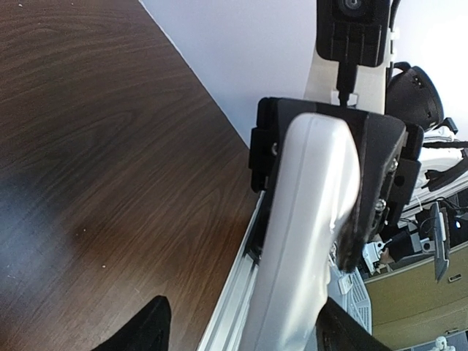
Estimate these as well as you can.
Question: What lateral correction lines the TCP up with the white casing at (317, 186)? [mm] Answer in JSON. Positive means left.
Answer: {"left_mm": -17}

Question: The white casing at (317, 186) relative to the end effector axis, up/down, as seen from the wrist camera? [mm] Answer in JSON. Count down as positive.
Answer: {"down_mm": -63}

